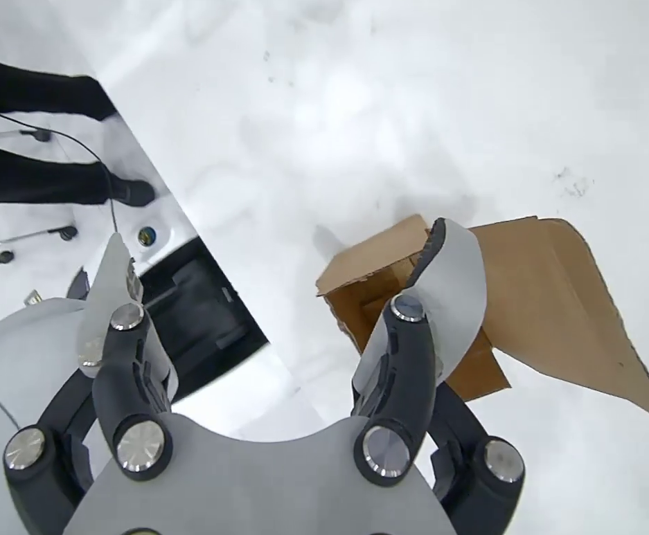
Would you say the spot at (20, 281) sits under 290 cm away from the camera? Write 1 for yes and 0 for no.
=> 1
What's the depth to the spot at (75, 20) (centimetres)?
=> Roughly 29.2 cm
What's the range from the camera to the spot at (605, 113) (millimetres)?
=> Roughly 233 mm
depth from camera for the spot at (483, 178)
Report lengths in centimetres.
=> Roughly 26.2 cm
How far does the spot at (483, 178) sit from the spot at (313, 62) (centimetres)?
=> Roughly 16.8 cm
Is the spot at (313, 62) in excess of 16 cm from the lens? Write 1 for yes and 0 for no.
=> 1
